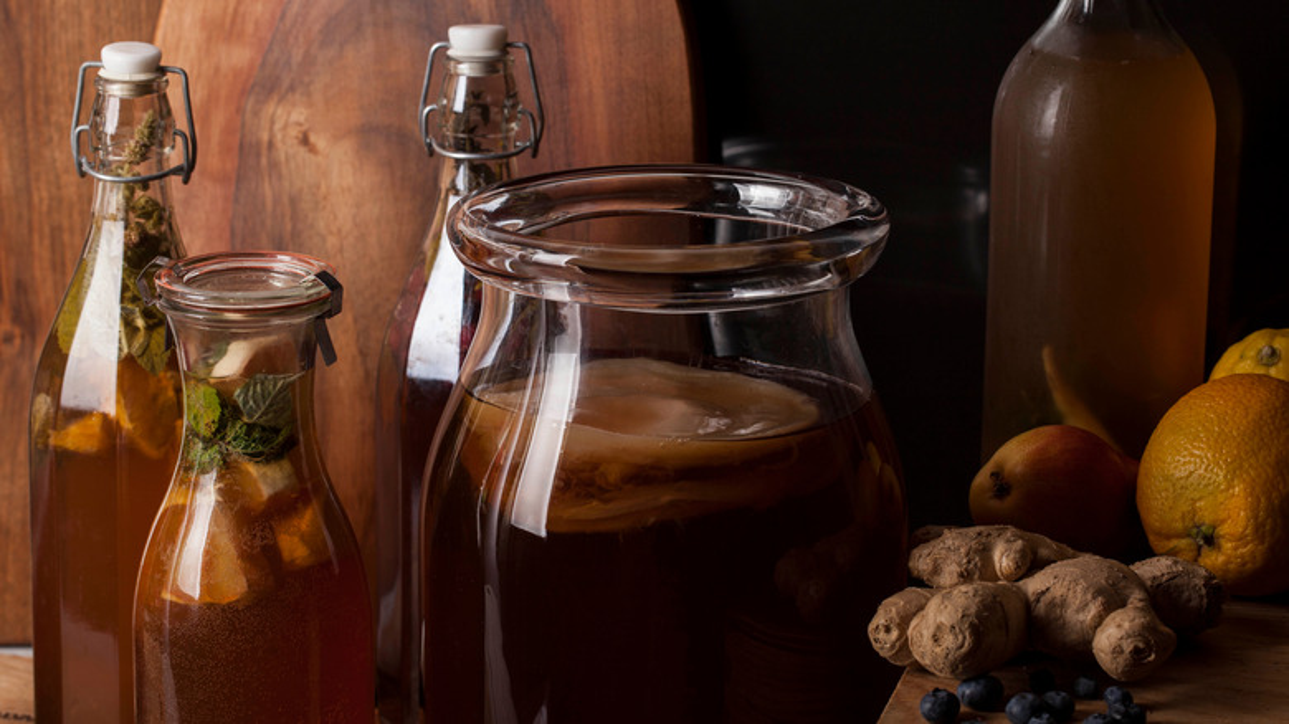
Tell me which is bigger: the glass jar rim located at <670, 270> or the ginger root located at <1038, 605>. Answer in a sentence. I'd go with the glass jar rim.
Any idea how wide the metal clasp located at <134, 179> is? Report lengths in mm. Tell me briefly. 51mm, roughly.
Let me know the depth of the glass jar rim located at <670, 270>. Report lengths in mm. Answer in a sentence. The glass jar rim located at <670, 270> sits about 706mm away.
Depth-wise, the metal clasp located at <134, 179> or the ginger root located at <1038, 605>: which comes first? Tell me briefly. Closer: the ginger root
